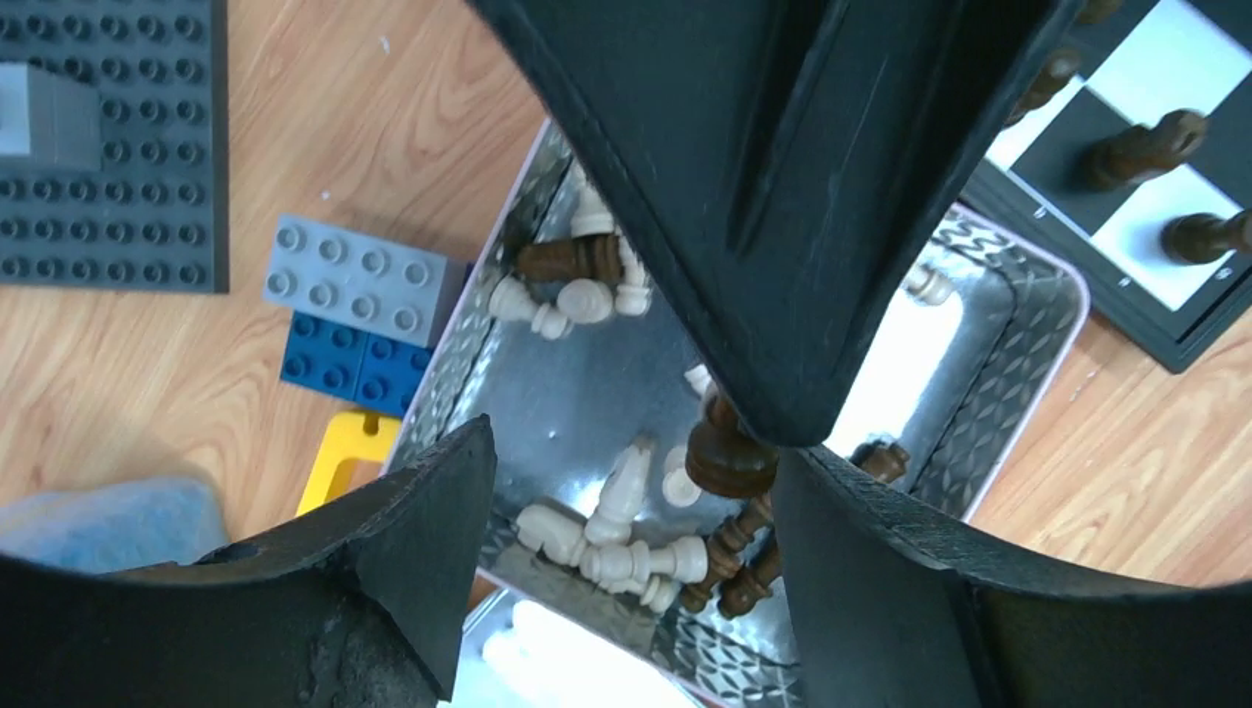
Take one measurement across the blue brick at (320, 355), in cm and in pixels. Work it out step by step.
Actual size ≈ 3.1 cm
Edge pixels: (287, 346), (361, 367)
Size in pixels = √((361 − 287)² + (367 − 346)²) = 77 px
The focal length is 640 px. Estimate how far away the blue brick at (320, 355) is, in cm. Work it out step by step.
Depth = focal length × actual size ÷ size in pixels = 640 × 3.1 ÷ 77 = 25.8 cm
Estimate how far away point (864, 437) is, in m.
0.239
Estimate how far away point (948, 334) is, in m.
0.232
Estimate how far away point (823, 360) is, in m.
0.091
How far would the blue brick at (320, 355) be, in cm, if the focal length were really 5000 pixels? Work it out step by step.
Depth = focal length × actual size ÷ size in pixels = 5000 × 3.1 ÷ 77 = 201.3 cm
